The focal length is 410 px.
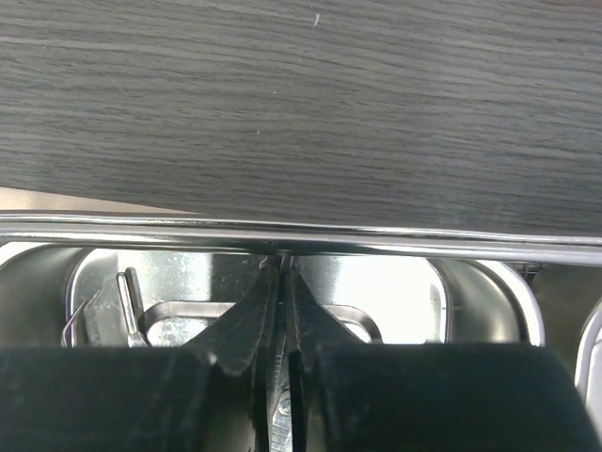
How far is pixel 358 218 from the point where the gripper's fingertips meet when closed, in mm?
39

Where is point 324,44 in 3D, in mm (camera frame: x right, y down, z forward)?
(9, -68, 153)

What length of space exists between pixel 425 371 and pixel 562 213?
15.9cm

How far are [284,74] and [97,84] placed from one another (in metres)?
0.071

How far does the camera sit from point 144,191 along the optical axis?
155mm

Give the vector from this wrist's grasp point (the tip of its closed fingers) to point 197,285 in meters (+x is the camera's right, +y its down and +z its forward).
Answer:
(-0.032, 0.003, 0.005)

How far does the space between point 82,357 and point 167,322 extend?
12.8cm

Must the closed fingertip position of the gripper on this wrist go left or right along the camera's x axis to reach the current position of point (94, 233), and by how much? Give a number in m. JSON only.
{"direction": "left", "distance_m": 0.040}

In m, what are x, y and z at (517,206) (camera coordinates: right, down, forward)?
(0.084, -0.007, 0.160)

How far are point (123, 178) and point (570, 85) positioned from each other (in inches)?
6.86

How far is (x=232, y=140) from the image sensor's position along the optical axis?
15.5 cm

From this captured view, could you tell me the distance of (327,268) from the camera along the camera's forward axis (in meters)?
0.157

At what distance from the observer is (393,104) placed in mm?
155

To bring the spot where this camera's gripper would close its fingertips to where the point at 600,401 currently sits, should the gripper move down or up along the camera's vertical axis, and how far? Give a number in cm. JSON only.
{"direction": "down", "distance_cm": 4.9}

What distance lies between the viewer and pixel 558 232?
162mm

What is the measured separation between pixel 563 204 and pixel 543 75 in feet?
0.164

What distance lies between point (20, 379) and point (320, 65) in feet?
0.474

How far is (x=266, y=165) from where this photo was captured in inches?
6.14

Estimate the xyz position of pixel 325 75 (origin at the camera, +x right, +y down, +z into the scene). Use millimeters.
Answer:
(9, -56, 154)

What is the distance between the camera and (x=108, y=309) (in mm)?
151

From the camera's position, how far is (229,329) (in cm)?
8.9

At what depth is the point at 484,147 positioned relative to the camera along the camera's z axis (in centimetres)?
15.8
